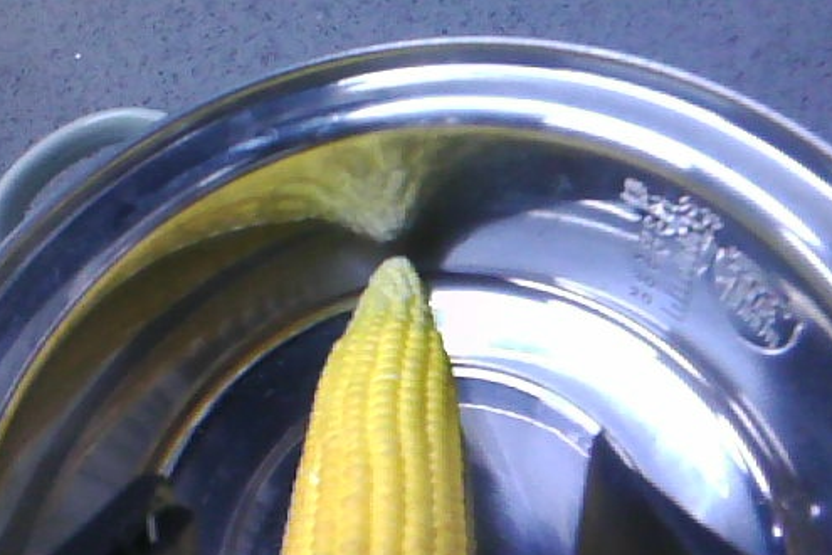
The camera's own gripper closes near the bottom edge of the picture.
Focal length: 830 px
The side-to-side move that centers the gripper on the pot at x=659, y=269 is 3.0 inches to the right.
Ignoring sideways offset, the pot is ahead of the fingertips along the gripper's pointing direction by 4.6 inches.
